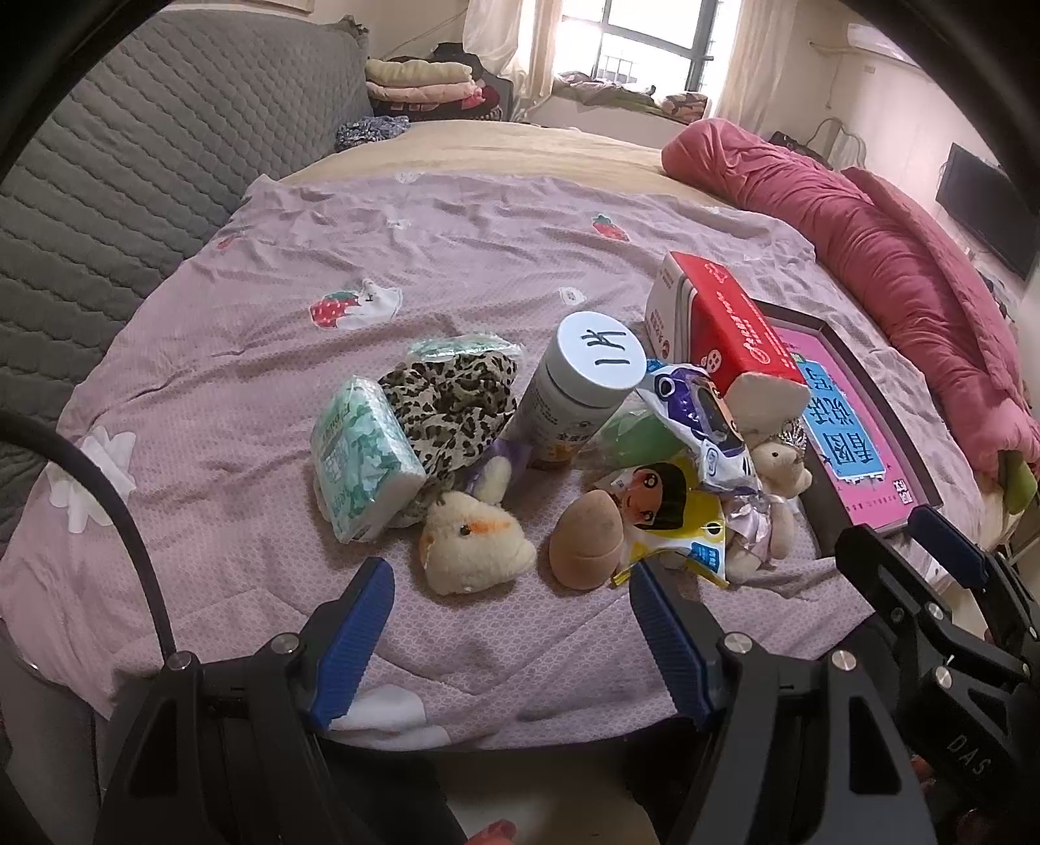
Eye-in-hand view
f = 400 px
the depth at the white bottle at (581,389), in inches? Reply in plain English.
The distance between the lens and the white bottle at (581,389) is 7.1 inches.
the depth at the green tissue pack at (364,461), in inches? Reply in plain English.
The distance between the lens and the green tissue pack at (364,461) is 6.9 inches.
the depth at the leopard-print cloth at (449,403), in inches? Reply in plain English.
The distance between the lens and the leopard-print cloth at (449,403) is 8.4 inches.
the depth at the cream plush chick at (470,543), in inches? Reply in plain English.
The distance between the lens and the cream plush chick at (470,543) is 7.2 inches.
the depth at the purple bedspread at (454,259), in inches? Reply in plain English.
The distance between the lens and the purple bedspread at (454,259) is 16.3 inches.
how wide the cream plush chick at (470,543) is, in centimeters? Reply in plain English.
The span of the cream plush chick at (470,543) from edge to edge is 5.4 centimeters.
